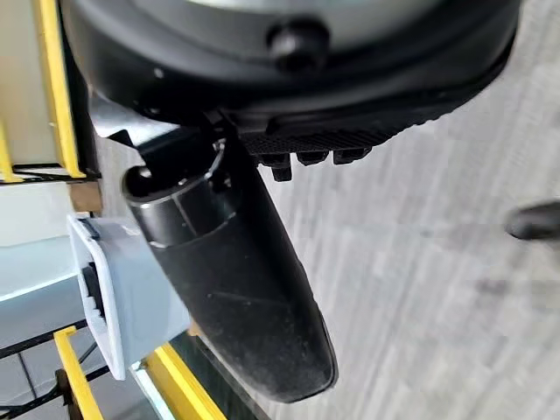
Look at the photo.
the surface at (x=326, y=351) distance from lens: 8.8 centimetres.
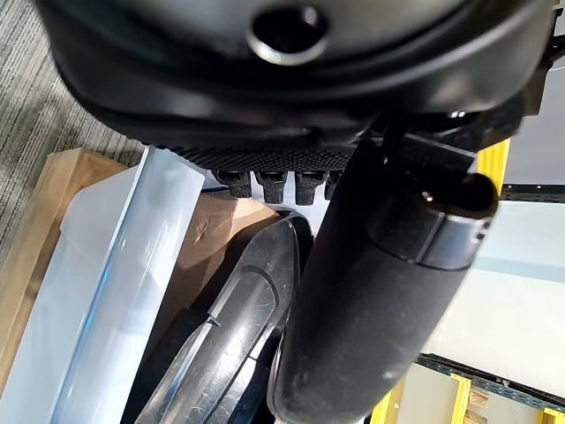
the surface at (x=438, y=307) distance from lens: 6.3 centimetres.
